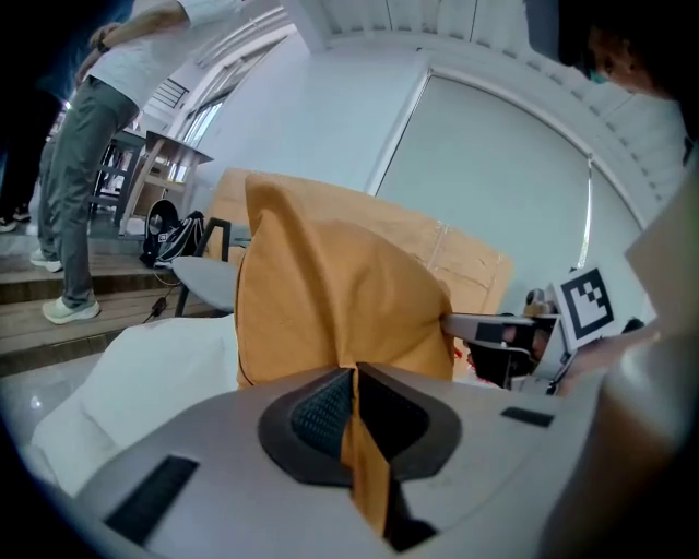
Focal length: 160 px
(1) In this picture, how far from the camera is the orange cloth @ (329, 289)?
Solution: From the viewpoint of this photo, the orange cloth @ (329, 289) is 4 in away.
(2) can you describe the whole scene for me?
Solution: a fisheye view looks out over a grey gripper whose black-edged jaws are holding an orange-brown fabric item. another gripper with a black and white square marker is on the right, also by the fabric, and someone in a cap is leaning in at the top. on the left a person in a white shirt and grey-green pants stands near some steps and furniture, with pale walls behind.
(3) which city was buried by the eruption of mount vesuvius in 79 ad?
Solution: pompeii was buried by that eruption, along with nearby towns like herculaneum.
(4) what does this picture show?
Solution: it shows two grippers handling an orange-brown piece of fabric in a bright room with people around.
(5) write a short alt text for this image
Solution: a gripper pinches an orange-brown piece of fabric in a white room while people stand nearby.
